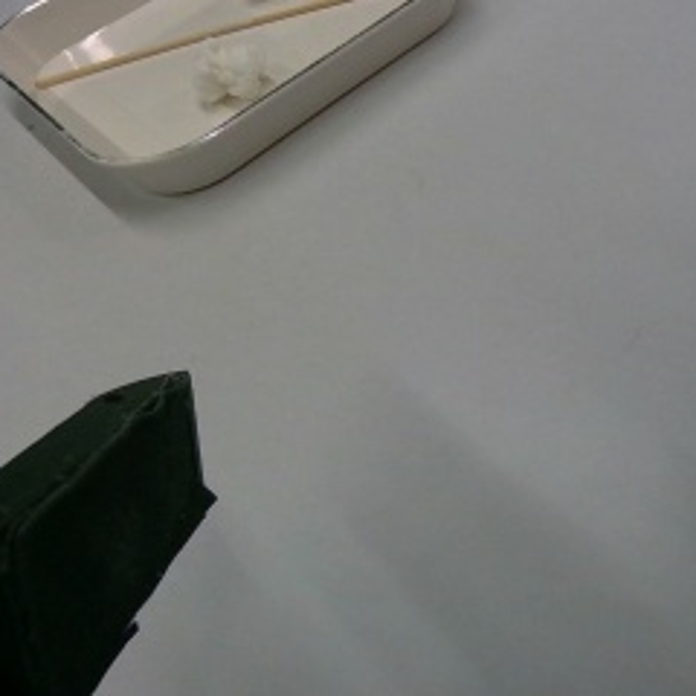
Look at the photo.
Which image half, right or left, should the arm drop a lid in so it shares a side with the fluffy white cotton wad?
Left
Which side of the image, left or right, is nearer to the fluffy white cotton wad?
Left
